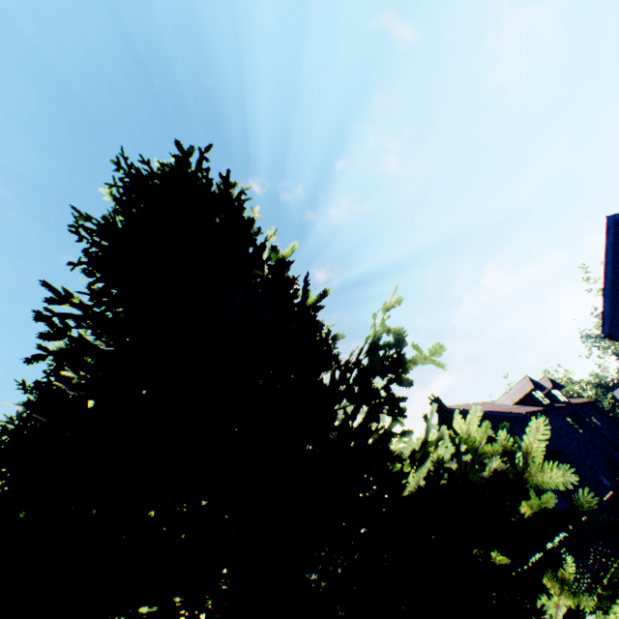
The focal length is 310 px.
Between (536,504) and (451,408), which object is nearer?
(536,504)

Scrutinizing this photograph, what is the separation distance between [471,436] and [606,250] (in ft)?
75.8

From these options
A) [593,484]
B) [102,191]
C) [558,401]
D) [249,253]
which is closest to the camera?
[249,253]

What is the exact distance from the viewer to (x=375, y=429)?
10.6ft

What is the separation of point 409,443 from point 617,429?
42666 mm

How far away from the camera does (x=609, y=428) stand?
3061 cm

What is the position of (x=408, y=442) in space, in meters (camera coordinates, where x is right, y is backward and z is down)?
(1.08, -3.36, 1.44)

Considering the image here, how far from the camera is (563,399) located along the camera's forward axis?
31828mm

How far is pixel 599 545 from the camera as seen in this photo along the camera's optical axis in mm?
10664

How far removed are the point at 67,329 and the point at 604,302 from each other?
79.8 ft

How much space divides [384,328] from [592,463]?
30.7 metres

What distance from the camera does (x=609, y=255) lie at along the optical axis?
17.9m

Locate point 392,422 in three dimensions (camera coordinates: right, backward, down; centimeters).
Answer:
(87, -325, 118)

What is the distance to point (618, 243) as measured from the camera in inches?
711

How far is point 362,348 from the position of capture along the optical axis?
2.84 meters

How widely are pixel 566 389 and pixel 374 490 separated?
245 ft

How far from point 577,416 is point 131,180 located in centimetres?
3906

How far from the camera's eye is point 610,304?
1802 cm

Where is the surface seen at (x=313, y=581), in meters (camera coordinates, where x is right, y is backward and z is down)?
(0.56, -40.06, 35.24)

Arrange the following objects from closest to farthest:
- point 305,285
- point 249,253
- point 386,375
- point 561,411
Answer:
point 305,285, point 386,375, point 249,253, point 561,411

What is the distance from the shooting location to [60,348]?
1040cm

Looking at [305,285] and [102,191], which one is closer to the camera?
[305,285]

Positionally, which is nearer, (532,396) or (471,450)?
(471,450)
